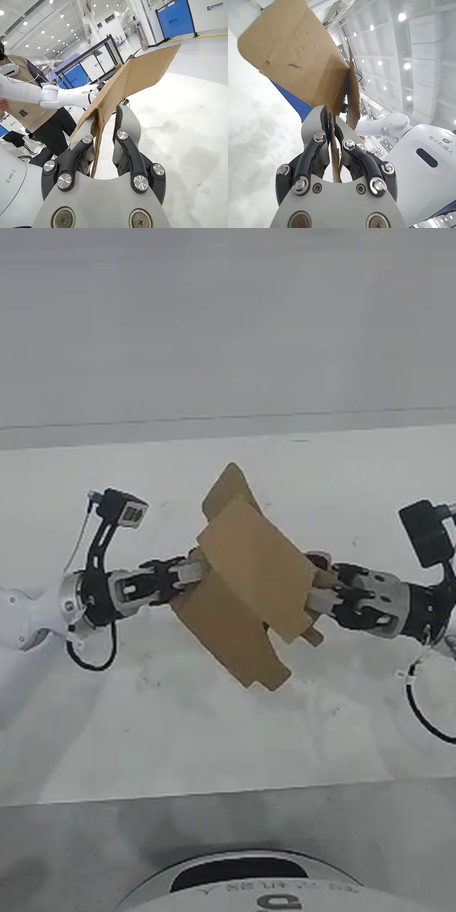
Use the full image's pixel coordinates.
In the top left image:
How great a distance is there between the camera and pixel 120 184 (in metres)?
0.063

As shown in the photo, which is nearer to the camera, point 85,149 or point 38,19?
point 85,149

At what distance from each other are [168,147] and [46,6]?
579.3 centimetres

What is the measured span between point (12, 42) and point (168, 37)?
6.056 metres

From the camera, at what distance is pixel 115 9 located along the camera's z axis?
15.593ft

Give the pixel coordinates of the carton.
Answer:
[133,75]

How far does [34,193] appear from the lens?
26.9cm

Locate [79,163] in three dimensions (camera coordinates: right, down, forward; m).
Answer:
(-0.026, 0.037, 0.075)

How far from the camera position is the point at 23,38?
3.896 m

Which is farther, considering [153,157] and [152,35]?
[152,35]

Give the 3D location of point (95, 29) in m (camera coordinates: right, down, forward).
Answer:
(-0.945, -4.218, 4.979)

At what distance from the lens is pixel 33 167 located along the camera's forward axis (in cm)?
32.8

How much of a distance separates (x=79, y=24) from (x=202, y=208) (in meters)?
7.183

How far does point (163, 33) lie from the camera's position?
11.793ft

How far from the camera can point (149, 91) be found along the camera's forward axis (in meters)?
0.617

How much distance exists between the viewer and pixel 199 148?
28.0 cm

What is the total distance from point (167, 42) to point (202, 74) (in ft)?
9.069
